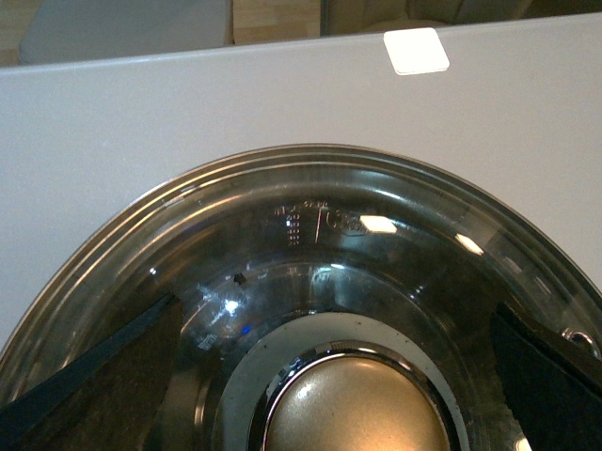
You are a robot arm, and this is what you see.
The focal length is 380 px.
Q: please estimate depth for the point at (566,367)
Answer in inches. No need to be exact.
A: 3 inches.
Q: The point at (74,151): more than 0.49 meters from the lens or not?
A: No.
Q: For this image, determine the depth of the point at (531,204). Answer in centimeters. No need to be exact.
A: 36 centimeters.
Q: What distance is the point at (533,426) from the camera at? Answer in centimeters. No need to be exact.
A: 8 centimeters.
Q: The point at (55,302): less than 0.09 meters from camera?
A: No.
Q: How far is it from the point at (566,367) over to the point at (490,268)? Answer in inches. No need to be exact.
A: 4 inches.
